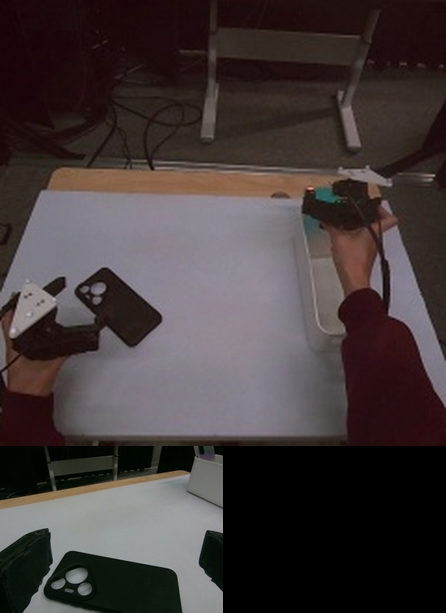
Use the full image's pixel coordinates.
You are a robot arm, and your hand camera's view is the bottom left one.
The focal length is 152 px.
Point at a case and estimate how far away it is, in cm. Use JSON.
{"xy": [117, 585], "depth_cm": 19.0}
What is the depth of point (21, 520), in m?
0.31
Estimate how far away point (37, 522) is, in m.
0.31
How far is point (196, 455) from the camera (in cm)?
39.6
